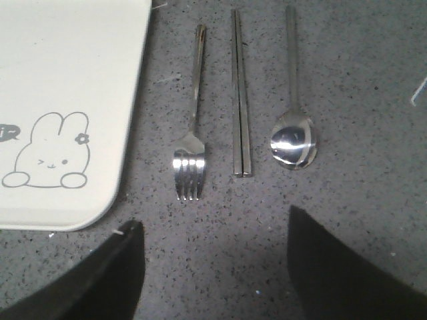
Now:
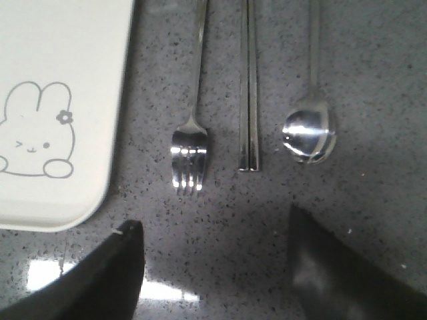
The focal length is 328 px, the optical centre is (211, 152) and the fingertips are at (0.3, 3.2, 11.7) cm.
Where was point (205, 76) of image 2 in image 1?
[203, 102]
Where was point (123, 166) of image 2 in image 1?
[131, 177]
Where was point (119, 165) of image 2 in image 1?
[127, 176]
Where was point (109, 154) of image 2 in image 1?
[118, 166]
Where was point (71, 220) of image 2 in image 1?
[82, 222]
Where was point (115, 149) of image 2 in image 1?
[124, 162]
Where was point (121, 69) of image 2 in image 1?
[132, 96]
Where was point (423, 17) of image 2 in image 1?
[383, 51]
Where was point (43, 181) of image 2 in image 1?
[60, 191]
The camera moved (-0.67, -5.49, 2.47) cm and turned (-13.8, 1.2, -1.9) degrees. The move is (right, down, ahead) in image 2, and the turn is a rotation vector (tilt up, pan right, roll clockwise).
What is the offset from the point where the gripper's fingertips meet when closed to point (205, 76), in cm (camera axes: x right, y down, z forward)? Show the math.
Match in image 1: (203, 102)
Lens distortion: small
Corrected for the turn = (203, 102) rotated by (13.8, -1.2, 1.9) degrees = (198, 16)
Disparity in y = 16 - 76 = -60 px
Pixels from centre = 16 - 152 = -136 px
Depth = (focal length * move down - pixels from centre * move ahead) / disparity = (328 * (-5.49) - (-136) * 2.47) / (-60) = (-1800.72 - (-335.92)) / (-60) = -1464.8 / (-60) = 24.4 cm
Right of the camera = (x - centre x) * depth / focal length = (205 - 211) * 24.4 / 328 = -0.4 cm
Down from the camera = (y - centre y) * depth / focal length = (76 - 152) * 24.4 / 328 = -5.7 cm
From the fingertips = (right, down, depth) - fingertips = (-0.4, -5.7, 24.4) - (0.3, 3.2, 11.7) = (-0.7, -8.9, 12.7) cm
Between the fingers? no
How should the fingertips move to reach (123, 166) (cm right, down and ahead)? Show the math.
Match in image 1: (131, 177)
Lens distortion: small
Corrected for the turn = (131, 177) rotated by (13.8, -1.2, 1.9) degrees = (123, 95)
Disparity in y = 95 - 166 = -71 px
Pixels from centre = 95 - 152 = -57 px
Depth = (focal length * move down - pixels from centre * move ahead) / disparity = (328 * (-5.49) - (-57) * 2.47) / (-71) = (-1800.72 - (-140.79)) / (-71) = -1659.93 / (-71) = 23.4 cm
Right of the camera = (x - centre x) * depth / focal length = (123 - 211) * 23.4 / 328 = -6.3 cm
Down from the camera = (y - centre y) * depth / focal length = (166 - 152) * 23.4 / 328 = 1.0 cm
From the fingertips = (right, down, depth) - fingertips = (-6.3, 1.0, 23.4) - (0.3, 3.2, 11.7) = (-6.6, -2.2, 11.7) cm
Between the fingers? no
